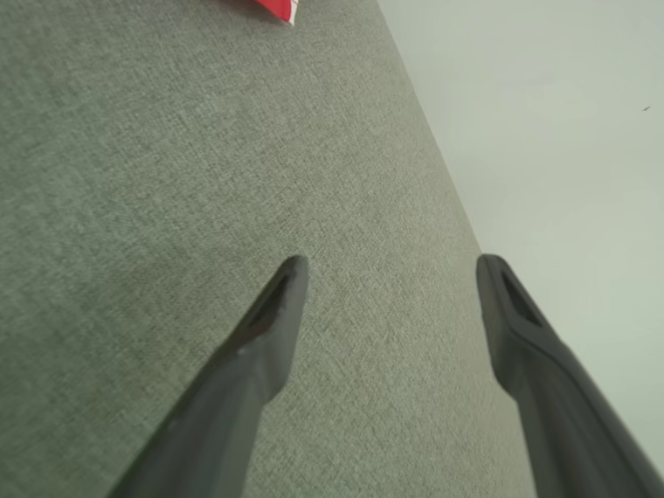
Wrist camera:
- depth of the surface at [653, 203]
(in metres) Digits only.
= 0.531
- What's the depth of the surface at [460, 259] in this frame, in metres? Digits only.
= 0.332
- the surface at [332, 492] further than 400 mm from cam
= no
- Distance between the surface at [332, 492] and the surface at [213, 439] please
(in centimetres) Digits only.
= 11.6
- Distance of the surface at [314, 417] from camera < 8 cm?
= no
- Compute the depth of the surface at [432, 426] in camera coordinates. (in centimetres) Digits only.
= 22.3
